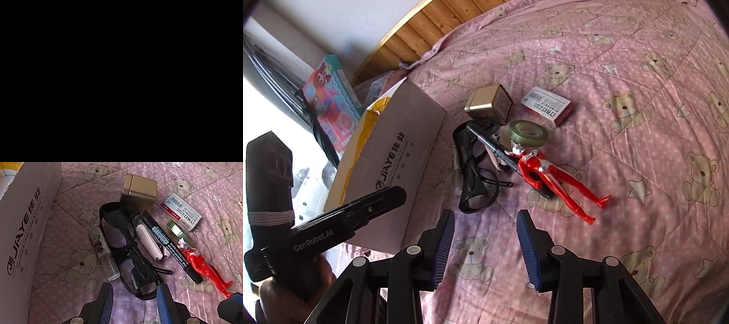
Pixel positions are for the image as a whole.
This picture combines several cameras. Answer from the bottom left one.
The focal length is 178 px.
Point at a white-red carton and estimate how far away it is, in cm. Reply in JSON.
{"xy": [180, 212], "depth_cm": 29.8}
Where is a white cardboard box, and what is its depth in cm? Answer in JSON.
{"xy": [18, 233], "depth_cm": 15.3}
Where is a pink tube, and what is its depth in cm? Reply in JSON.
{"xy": [148, 242], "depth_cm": 25.2}
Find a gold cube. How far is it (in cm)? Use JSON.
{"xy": [138, 189], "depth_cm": 25.9}
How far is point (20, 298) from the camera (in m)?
0.164
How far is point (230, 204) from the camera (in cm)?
37.4
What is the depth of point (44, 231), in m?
0.241
